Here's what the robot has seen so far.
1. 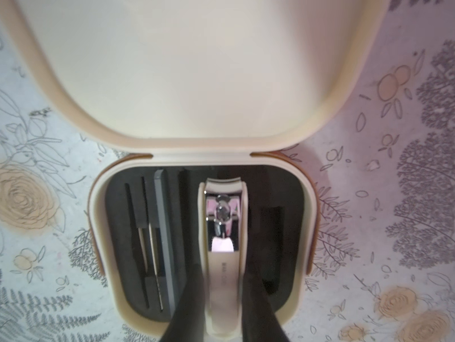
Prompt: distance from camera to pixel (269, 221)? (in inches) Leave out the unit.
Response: 4.1

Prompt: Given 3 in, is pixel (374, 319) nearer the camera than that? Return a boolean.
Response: false

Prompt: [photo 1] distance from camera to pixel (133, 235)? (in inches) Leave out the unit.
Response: 4.1

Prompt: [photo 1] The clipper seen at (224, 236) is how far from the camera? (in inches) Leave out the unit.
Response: 3.4

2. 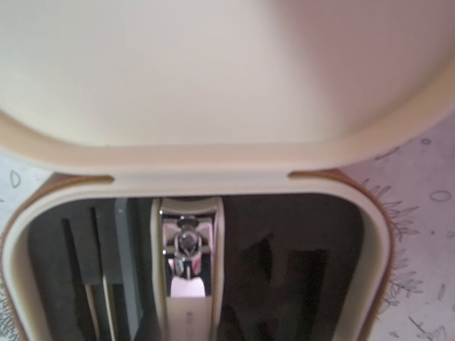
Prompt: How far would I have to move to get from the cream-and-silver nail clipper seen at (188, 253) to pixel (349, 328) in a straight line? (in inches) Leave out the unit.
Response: 2.6

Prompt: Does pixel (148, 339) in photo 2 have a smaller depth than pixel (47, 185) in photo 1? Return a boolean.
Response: true

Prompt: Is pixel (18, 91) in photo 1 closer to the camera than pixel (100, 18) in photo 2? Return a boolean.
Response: false

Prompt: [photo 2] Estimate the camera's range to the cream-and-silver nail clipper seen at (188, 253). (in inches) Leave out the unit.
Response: 2.9

